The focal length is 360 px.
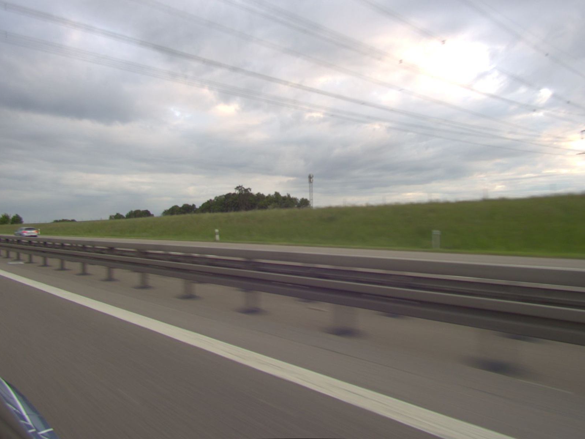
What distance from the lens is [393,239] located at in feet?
80.0

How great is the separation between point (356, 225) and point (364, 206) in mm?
9527

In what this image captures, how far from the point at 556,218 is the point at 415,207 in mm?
11375

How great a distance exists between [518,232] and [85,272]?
21951mm

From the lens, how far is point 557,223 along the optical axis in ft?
68.1

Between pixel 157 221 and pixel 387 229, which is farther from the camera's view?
pixel 157 221

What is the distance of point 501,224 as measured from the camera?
22.7 m

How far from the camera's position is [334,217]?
110ft

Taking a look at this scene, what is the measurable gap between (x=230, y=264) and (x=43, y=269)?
27.6 ft

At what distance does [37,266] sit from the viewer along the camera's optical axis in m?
15.5

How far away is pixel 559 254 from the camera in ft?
51.9

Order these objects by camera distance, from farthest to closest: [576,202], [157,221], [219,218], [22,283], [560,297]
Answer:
[157,221] → [219,218] → [576,202] → [22,283] → [560,297]

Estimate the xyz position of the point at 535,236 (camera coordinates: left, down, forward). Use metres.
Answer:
(-13.64, 0.94, 19.97)

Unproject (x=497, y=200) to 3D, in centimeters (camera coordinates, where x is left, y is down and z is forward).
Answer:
(-1769, -161, 3085)

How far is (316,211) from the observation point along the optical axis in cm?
4003

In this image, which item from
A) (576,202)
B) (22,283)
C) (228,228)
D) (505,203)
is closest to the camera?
(22,283)

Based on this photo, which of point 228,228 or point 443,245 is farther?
point 228,228

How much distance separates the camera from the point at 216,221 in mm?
46898

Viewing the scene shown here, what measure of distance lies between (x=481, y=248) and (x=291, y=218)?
21557 millimetres

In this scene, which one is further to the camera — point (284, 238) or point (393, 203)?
point (393, 203)

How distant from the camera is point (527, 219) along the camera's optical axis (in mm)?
22315

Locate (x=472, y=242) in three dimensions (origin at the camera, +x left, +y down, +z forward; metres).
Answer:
(-10.56, 1.32, 21.09)

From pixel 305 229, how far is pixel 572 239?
19290mm
